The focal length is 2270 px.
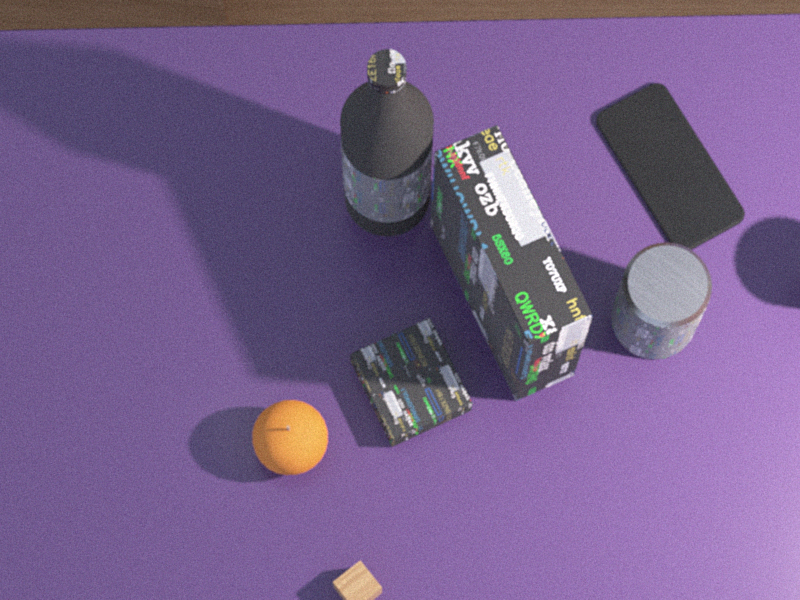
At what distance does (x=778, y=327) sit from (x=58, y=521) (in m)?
0.644

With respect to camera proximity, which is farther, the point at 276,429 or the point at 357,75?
the point at 357,75

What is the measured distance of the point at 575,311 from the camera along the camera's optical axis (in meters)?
1.790

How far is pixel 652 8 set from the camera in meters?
3.035

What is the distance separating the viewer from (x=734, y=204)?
79.06 inches

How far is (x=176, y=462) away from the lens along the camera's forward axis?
1950 mm

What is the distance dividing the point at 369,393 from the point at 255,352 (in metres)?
0.112

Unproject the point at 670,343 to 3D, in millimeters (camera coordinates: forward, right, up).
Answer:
(1925, 229, -37)

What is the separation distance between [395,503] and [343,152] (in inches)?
12.03

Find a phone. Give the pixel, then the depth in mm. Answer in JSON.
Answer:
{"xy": [670, 167], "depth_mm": 2018}

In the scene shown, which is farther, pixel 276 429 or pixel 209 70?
pixel 209 70

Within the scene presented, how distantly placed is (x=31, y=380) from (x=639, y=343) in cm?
52.5

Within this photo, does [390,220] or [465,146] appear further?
[390,220]

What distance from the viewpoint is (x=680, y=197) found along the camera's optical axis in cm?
201.0

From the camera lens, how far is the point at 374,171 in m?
1.847

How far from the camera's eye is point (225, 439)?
6.415ft

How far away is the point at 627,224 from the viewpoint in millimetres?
2011

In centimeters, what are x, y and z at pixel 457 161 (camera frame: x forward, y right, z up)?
(182.5, 4.6, 11.1)
